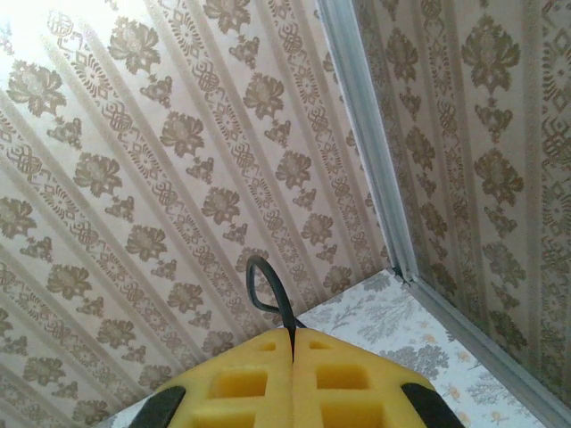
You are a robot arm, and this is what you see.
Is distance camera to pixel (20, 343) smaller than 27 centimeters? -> nope
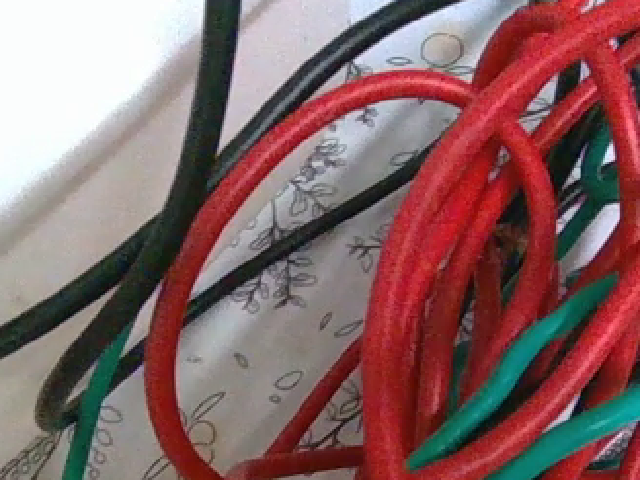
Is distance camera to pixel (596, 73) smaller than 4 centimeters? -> nope
